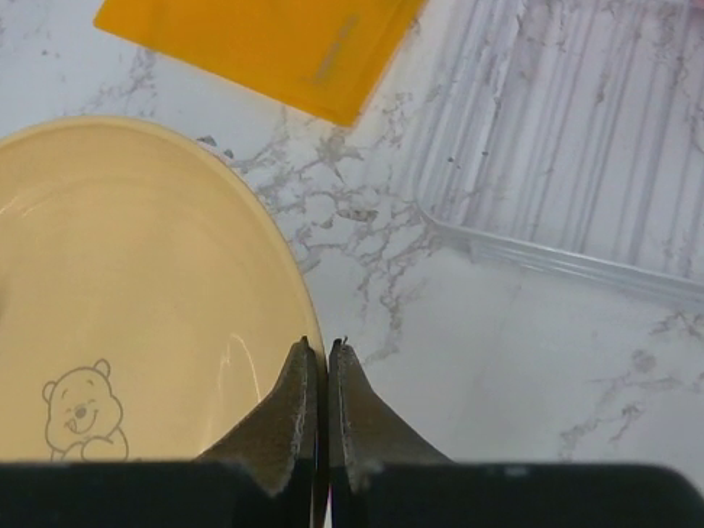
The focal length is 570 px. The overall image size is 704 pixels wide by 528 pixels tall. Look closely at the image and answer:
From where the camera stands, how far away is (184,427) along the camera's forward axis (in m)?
0.176

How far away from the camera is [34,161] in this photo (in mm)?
195

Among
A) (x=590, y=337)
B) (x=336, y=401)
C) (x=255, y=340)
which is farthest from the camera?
(x=590, y=337)

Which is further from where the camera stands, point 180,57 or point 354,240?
point 180,57

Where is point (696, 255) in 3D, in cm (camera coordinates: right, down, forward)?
(20.7, -0.5, 34.5)

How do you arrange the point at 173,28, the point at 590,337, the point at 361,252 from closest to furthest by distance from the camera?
1. the point at 590,337
2. the point at 361,252
3. the point at 173,28

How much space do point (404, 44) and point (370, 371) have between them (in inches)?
9.15

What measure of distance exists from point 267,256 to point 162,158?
1.99 inches

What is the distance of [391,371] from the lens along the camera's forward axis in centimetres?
35.1

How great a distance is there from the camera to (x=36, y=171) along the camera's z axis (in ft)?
0.648

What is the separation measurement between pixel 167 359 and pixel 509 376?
224mm

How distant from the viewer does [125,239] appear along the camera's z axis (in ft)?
0.631

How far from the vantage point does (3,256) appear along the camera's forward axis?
20.5 cm

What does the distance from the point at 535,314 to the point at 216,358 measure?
231mm

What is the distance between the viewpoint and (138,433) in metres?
0.180

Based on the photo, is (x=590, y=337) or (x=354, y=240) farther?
(x=354, y=240)

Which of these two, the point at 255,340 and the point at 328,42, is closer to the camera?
the point at 255,340

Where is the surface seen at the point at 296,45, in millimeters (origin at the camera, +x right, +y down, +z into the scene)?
(-41, -160, 418)

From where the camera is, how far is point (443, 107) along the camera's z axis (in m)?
0.393

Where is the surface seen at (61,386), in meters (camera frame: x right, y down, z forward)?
(-0.101, 0.043, 0.192)

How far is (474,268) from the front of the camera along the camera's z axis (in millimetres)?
361

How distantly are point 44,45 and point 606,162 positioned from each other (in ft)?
1.440

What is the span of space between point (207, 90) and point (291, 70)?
66mm
